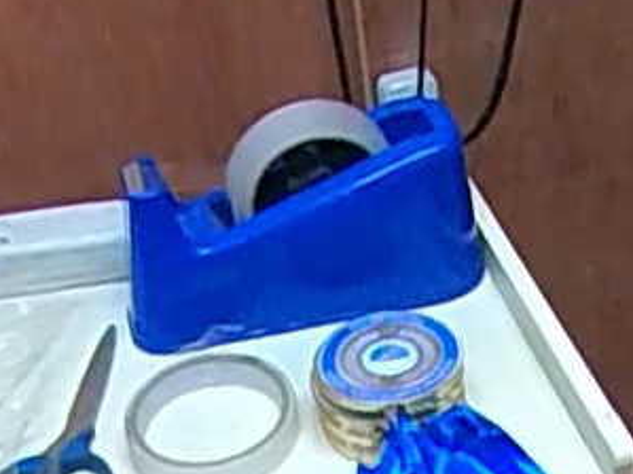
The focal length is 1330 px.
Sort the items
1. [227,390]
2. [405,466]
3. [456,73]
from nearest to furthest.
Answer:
[405,466] → [227,390] → [456,73]

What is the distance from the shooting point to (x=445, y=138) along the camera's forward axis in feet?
2.567

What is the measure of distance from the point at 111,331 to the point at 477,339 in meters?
0.222

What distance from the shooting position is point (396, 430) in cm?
66.4

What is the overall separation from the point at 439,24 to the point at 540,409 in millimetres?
399

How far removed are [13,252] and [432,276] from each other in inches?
10.59

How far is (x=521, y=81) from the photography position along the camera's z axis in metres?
1.056

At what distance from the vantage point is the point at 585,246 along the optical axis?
4.002ft

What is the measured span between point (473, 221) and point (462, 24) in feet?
0.927

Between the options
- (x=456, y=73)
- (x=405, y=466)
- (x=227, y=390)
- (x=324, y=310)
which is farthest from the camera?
(x=456, y=73)

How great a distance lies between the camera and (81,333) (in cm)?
78.7

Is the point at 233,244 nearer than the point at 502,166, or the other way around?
the point at 233,244

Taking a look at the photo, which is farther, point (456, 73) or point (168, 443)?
point (456, 73)

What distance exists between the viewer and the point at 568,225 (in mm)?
1199

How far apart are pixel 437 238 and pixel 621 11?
38.4 cm

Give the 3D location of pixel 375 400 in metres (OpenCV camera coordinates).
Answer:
(0.030, 0.083, 0.675)

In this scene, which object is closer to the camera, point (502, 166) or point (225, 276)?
point (225, 276)

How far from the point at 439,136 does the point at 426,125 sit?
1.1cm

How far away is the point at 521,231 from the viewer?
1185mm

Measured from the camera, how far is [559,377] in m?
0.744

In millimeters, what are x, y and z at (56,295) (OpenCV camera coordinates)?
(-164, 37, 847)

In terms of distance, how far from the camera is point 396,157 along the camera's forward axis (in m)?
0.782

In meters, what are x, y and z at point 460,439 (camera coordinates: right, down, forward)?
(0.071, 0.100, 0.658)
